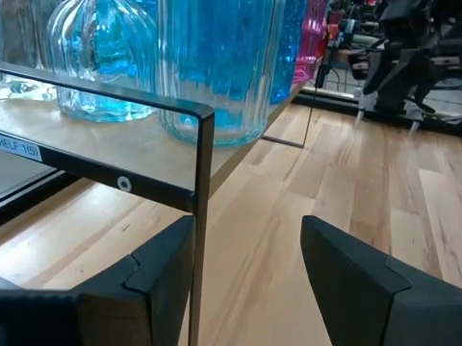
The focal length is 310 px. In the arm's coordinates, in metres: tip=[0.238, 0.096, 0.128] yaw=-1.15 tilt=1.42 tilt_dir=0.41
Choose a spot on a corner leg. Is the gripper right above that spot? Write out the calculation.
Corner leg: at (200, 192)
Where the gripper would land: below the image
Offset right in the image ≈ -0.020 m
Offset up in the image ≈ 0.024 m
Image right, in the arm's axes = (cos(yaw), sin(yaw)) = (cos(-1.15), sin(-1.15)) = (0.408, -0.913)
Image up, in the arm's axes = (-sin(yaw), cos(yaw)) = (0.913, 0.408)
Move = offset right × image right + offset up × image up = -0.020 × (0.408, -0.913) + 0.024 × (0.913, 0.408) = (0.014, 0.028) m
Goal = tip + move = (0.238, 0.096) + (0.014, 0.028) = (0.252, 0.124) m
Distance to move = √(0.014² + 0.028²) = 0.031 m
Lined up (within 0.02 m)? 0.031 ≥ 0.02, so no
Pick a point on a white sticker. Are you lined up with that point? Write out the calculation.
White sticker: at (15, 146)
Where the gripper would land: below the image
Offset right in the image ≈ -0.117 m
Offset up in the image ≈ 0.058 m
Image right, in the arm's axes = (cos(yaw), sin(yaw)) = (cos(-1.15), sin(-1.15)) = (0.408, -0.913)
Image up, in the arm's axes = (-sin(yaw), cos(yaw)) = (0.913, 0.408)
Move = offset right × image right + offset up × image up = -0.117 × (0.408, -0.913) + 0.058 × (0.913, 0.408) = (0.005, 0.130) m
Goal = tip + move = (0.238, 0.096) + (0.005, 0.130) = (0.243, 0.226) m
Distance to move = √(0.005² + 0.130²) = 0.130 m
Lined up (within 0.02 m)? 0.130 ≥ 0.02, so no
